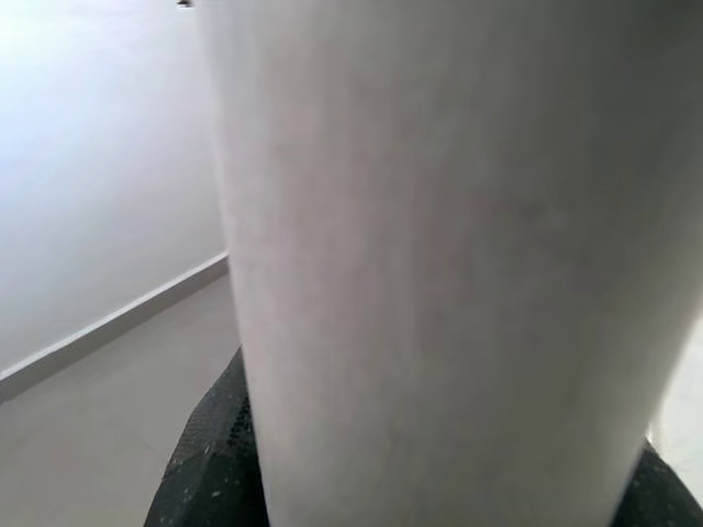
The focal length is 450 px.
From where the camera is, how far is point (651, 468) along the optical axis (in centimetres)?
6.7

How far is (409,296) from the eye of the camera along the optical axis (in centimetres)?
4.9

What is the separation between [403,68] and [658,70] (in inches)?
0.96

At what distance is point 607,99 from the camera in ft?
0.14

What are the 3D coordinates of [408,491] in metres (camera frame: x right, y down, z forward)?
(0.007, 0.030, 0.059)

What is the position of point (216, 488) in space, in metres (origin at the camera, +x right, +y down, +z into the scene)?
(-0.018, 0.030, 0.060)

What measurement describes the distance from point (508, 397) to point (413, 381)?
0.01 m

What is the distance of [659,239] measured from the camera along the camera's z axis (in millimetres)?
65

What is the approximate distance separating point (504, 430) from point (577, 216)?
2.7 cm

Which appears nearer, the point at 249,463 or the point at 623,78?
the point at 623,78

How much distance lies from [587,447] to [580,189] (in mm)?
37

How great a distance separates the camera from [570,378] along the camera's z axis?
0.176 feet

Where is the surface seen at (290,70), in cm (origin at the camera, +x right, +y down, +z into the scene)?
(-0.7, -2.1, 5.0)

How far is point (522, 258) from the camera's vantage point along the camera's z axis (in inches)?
1.82

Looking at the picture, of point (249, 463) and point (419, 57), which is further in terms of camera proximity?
point (249, 463)

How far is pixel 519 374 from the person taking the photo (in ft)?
0.17

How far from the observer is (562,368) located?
0.05 meters

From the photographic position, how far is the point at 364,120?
45 millimetres

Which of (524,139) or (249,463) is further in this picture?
(249,463)

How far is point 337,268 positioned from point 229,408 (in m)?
0.03
